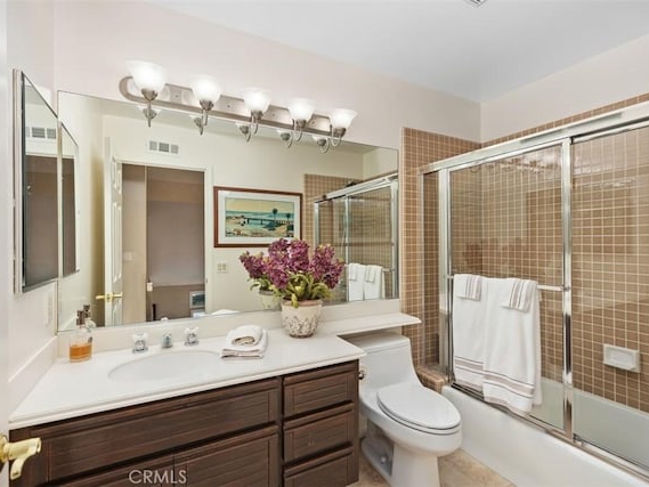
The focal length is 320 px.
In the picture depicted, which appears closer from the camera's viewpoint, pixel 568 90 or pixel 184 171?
pixel 184 171

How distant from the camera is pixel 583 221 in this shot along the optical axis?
6.64 ft

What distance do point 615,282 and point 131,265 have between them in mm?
2782

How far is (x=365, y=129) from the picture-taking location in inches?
87.6

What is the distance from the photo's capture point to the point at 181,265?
173 cm

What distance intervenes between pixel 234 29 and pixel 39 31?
890 mm

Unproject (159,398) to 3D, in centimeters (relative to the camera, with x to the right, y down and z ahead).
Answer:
(-57, 54, 113)

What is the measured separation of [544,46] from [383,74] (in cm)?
99

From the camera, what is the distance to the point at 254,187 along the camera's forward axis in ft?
6.28

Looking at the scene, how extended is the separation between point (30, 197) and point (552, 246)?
2642 millimetres

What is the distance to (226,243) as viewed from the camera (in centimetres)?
184

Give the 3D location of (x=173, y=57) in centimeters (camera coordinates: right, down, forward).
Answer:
(-78, -97, 171)

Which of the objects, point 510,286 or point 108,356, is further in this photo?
point 510,286

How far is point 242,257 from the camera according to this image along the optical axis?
6.14 feet

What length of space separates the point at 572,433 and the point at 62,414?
7.05ft

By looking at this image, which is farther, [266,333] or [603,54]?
[603,54]

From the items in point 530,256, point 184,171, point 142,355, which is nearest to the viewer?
point 142,355

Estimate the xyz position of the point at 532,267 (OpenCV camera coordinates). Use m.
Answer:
(1.36, 0.16, 2.05)

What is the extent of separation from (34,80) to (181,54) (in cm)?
69

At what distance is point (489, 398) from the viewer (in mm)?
1827

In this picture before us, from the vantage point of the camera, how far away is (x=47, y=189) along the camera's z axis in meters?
1.21

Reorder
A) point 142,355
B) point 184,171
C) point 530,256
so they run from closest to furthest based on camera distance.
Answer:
point 142,355 < point 184,171 < point 530,256

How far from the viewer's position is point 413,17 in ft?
5.63
